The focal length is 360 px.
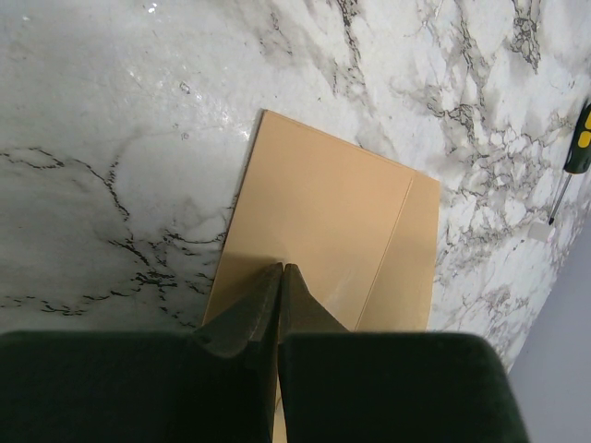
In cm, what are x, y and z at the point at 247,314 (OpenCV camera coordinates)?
(-1.3, 2.2, 9.1)

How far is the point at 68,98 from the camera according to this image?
0.09 m

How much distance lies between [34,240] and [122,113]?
0.04 meters

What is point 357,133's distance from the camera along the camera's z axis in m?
0.16

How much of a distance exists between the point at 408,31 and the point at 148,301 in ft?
0.50

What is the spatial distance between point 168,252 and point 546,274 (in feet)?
2.18

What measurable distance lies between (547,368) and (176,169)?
831 millimetres

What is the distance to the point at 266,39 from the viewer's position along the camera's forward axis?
0.372 ft

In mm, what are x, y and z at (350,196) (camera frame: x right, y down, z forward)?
(24, -14, 168)

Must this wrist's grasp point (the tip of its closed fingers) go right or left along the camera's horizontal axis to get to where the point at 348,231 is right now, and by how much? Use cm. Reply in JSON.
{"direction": "right", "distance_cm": 3.1}

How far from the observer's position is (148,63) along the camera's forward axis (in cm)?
9.4

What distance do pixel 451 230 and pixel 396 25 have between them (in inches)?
6.27

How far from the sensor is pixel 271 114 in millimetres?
123

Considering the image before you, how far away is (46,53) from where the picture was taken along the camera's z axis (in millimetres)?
80

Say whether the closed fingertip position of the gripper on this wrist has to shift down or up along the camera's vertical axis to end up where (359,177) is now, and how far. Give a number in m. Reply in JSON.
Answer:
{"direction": "up", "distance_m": 0.041}

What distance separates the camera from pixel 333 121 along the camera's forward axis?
0.477 feet

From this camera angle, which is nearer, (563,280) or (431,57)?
(431,57)

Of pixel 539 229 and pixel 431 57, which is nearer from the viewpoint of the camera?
pixel 431 57

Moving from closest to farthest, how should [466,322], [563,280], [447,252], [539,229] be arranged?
[447,252] → [466,322] → [539,229] → [563,280]

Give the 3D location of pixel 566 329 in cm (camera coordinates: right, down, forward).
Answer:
(50.9, 19.6, 68.0)

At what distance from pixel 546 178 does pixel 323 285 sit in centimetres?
33.9

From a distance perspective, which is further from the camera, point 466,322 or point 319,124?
point 466,322

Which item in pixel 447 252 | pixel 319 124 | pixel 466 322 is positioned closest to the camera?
pixel 319 124

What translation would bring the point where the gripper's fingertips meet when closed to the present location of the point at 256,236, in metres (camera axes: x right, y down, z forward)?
(-0.009, -0.015, -0.011)

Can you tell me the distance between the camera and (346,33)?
134 millimetres

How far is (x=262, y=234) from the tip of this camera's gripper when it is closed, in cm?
1.9

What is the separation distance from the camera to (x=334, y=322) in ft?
0.29
